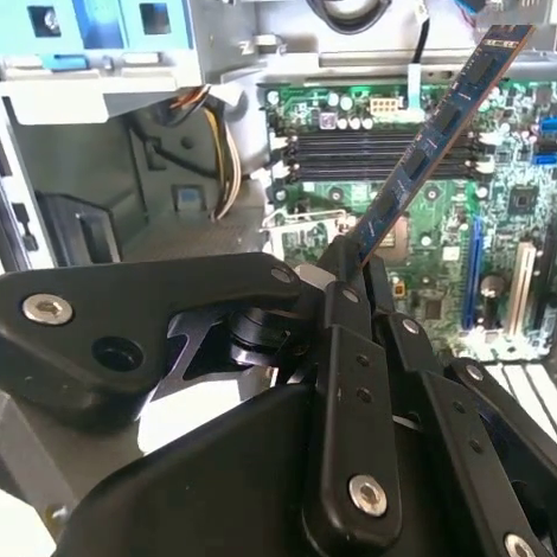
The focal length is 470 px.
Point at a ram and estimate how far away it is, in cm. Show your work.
Pixel: (439, 139)
Opposite edges: (356, 247), (515, 25)
Size in the image = sqrt((515 - 356)^2 + (247 - 25)^2) = 273 px
True size: about 8.3 cm
Depth = focal length * true size / size in the image = 470 * 8.3 / 273 = 14.3 cm
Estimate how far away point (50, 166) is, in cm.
23.6
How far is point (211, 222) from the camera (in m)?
0.358
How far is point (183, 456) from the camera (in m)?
0.063
